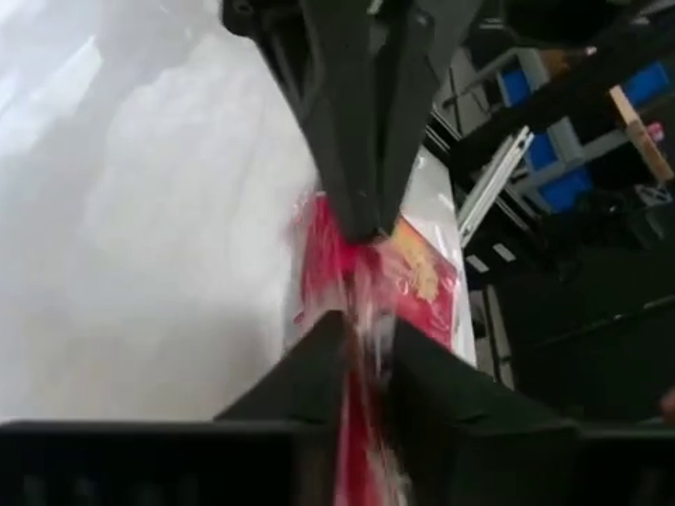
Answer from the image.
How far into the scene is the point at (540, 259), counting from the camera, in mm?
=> About 695mm from the camera.
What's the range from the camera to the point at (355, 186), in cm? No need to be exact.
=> Around 10cm.
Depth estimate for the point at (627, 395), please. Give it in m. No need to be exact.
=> Its depth is about 1.83m.
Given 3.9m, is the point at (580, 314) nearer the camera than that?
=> Yes.
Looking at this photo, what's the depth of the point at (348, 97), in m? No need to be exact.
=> The camera is 0.10m from the point at (348, 97).
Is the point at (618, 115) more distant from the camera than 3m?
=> No.
